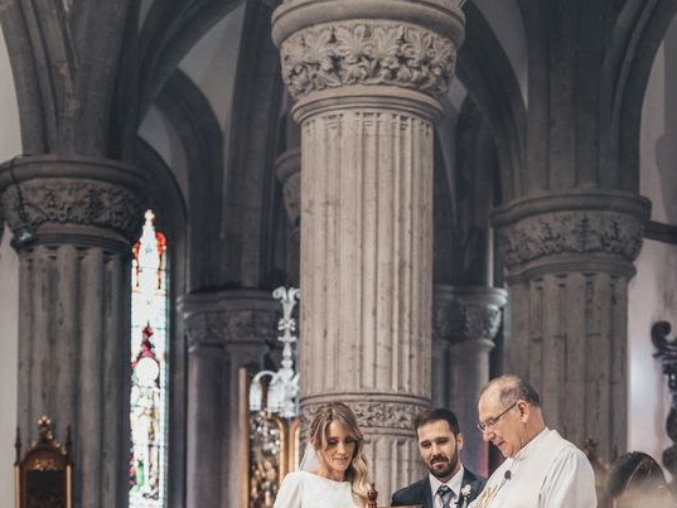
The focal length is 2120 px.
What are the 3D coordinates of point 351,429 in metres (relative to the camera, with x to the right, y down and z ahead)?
(0.06, 0.77, 9.35)

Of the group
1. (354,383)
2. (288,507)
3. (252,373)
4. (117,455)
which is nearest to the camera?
(288,507)

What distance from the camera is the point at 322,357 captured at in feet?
40.1

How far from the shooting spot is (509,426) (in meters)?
8.03

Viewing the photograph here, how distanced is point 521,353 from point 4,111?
4.73 m

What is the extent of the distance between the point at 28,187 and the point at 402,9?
5473 millimetres

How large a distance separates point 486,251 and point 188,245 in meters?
3.33

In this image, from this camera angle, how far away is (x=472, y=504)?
8.66m

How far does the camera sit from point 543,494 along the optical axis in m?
7.99

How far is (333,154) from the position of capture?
12.4 meters

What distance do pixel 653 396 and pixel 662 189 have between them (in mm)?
1896

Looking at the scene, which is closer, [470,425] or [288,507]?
[288,507]

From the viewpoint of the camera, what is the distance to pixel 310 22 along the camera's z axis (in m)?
12.5

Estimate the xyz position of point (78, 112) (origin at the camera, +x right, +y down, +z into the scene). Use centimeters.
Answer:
(-210, -114, 1716)

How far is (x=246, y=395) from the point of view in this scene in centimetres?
2109

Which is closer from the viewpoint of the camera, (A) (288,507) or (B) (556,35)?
(A) (288,507)

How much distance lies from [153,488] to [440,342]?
12.4 ft

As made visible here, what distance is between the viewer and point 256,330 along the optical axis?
2262 centimetres

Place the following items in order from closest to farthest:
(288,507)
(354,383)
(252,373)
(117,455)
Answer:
1. (288,507)
2. (354,383)
3. (117,455)
4. (252,373)

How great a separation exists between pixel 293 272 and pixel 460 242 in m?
2.83

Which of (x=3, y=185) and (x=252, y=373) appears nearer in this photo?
(x=3, y=185)

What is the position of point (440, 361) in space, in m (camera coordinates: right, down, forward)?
(1.12, 1.17, 23.13)

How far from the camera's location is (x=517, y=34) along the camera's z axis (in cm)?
1816
